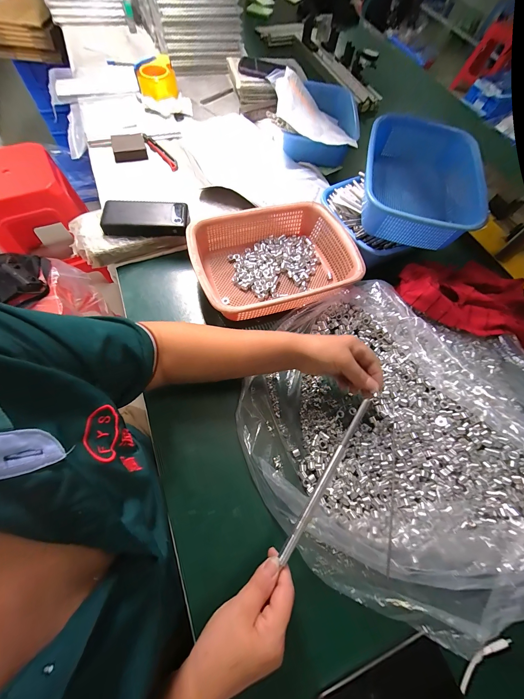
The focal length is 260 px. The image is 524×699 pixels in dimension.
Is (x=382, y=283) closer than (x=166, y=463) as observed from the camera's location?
No

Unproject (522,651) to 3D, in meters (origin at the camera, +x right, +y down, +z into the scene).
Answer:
(0.426, 0.494, 0.443)

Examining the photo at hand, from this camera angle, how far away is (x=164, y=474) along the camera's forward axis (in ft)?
1.20

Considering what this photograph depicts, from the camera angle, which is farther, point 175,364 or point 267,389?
point 267,389

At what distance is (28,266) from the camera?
75.5cm

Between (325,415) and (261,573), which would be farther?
(325,415)

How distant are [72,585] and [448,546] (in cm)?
42.4

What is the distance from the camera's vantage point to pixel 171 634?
321 mm

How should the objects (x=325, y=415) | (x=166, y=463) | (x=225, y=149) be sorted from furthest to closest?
(x=225, y=149), (x=325, y=415), (x=166, y=463)

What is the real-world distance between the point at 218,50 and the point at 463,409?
3.969ft

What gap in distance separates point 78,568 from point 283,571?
0.705 ft

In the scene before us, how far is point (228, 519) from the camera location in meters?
0.36

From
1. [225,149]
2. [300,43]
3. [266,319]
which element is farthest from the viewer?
[300,43]

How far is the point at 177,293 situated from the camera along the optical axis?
1.614 feet

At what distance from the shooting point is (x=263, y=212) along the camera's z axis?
20.33 inches

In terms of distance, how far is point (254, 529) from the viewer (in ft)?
1.17

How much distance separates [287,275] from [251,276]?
0.246 ft

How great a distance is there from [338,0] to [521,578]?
179.3cm

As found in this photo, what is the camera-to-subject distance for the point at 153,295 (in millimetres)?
489

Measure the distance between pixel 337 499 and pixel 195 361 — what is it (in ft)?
0.90

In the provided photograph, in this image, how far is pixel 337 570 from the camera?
337mm

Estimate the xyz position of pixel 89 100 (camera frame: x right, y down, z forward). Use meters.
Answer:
(-0.466, -0.672, 0.695)

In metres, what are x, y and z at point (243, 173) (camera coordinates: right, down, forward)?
(-0.060, -0.565, 0.834)
